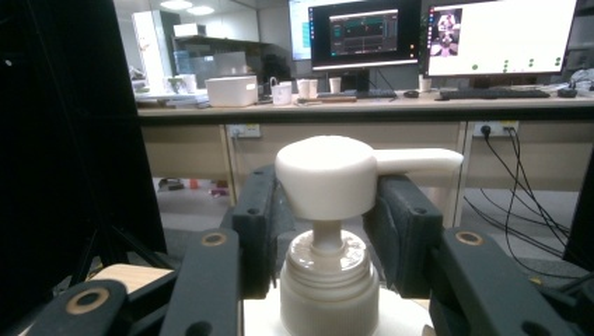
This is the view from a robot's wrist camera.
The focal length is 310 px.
Question: Measure how far pixel x=14, y=184 and the cap near x=327, y=279 are from each other. No need to be exact.
Answer: 1410 mm.

Question: Kindly provide the distance between pixel x=422, y=38 and the white box near x=231, y=90. No need to be exact.
Answer: 1055 mm.

Question: Using depth, how far is pixel x=264, y=279 from pixel x=98, y=235? No need to be exact.
Answer: 1554 mm.

Question: What depth would a depth sensor at the camera report for the white box near x=231, y=90? No need to be exact.
Answer: 1580 mm.

Question: Work out how far pixel x=14, y=184 is from the camera's viewpoint. No need to be exact.
Answer: 1073 mm.

Question: Is pixel x=264, y=279 or is pixel x=181, y=101 the farther one from the camera?
Answer: Pixel x=181, y=101.

Question: When you look at this photo, can you tell me which of the two, the cap near x=327, y=279 or pixel x=122, y=41, is positioned farther away from the camera that took it?
Answer: Pixel x=122, y=41.

